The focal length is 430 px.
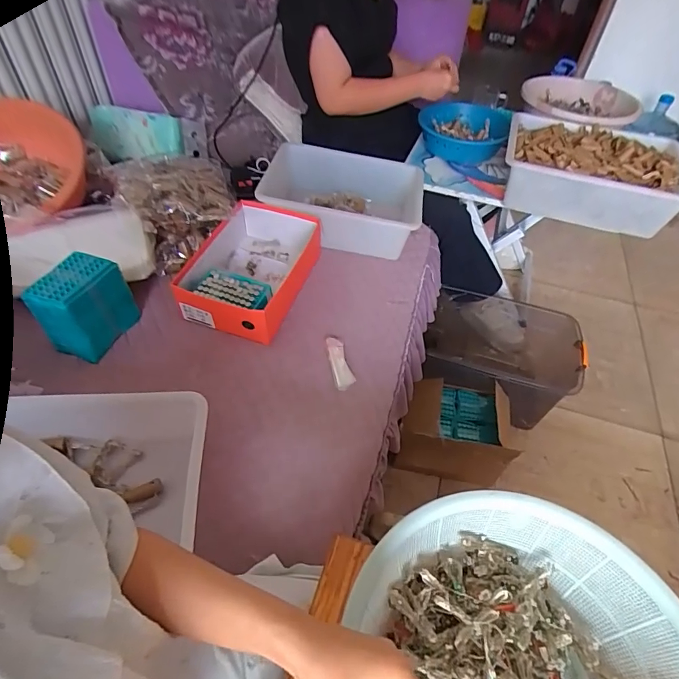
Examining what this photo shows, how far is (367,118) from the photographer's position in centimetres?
113.7

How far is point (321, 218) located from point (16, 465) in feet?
2.491

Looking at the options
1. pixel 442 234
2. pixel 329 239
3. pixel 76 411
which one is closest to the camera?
pixel 76 411

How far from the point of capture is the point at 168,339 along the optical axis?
82.9cm

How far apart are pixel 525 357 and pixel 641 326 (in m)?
0.531

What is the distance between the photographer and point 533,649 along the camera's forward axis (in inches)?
17.13

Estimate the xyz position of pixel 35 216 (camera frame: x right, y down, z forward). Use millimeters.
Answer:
(-592, -239, 843)

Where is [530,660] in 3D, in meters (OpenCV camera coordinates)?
(0.188, 0.316, 0.425)

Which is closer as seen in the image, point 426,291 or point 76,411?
point 76,411

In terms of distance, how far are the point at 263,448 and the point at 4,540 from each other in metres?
0.455

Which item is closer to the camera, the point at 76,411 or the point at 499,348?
the point at 76,411

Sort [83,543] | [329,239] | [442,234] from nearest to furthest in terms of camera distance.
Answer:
1. [83,543]
2. [329,239]
3. [442,234]

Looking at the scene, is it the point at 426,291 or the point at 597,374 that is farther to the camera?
the point at 597,374

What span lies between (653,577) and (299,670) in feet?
1.150

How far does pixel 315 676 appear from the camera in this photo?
30.1cm

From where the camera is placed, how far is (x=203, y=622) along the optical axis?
0.328 metres

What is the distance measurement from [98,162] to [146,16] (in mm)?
337

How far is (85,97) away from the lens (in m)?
1.201

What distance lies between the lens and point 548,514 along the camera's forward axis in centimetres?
46.1

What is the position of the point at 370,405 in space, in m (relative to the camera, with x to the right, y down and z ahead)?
(0.056, 0.119, 0.777)

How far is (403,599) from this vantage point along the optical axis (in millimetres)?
447

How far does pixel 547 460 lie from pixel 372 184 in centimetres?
89.3

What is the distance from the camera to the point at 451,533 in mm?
483
